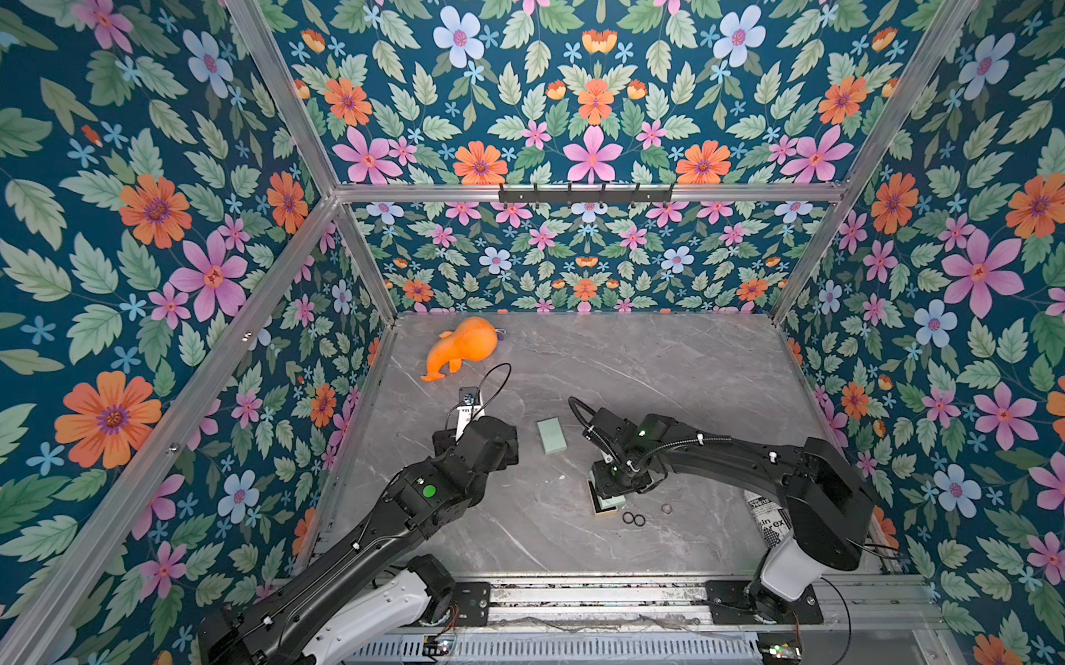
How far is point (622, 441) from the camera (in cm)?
66.5
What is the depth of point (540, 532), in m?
0.844
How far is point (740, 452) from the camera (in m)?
0.522
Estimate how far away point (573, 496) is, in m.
0.884
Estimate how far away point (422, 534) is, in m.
0.491
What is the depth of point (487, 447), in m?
0.547
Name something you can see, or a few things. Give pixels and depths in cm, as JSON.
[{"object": "aluminium base rail", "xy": [613, 601], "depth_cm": 76.6}]
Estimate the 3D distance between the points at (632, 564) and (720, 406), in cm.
44.2
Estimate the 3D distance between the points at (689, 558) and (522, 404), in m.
0.505
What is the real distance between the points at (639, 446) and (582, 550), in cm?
33.6
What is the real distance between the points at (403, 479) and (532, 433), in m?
0.488
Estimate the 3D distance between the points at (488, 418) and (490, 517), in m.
0.375
